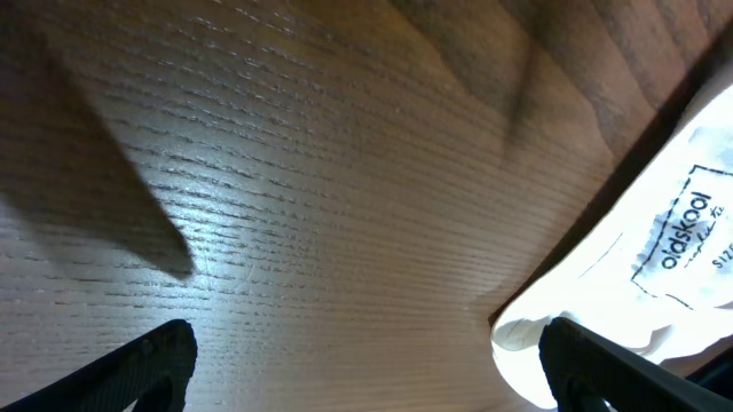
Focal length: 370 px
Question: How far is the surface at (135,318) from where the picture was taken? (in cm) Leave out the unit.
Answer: 10.5

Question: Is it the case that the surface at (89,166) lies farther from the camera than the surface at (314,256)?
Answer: no

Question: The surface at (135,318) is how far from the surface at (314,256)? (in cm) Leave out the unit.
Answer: 5.3

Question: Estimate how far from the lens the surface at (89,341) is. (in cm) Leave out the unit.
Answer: 10.4

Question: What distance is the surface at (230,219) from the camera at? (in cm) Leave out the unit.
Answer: 9.7

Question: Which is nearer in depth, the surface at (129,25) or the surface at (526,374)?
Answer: surface at (129,25)

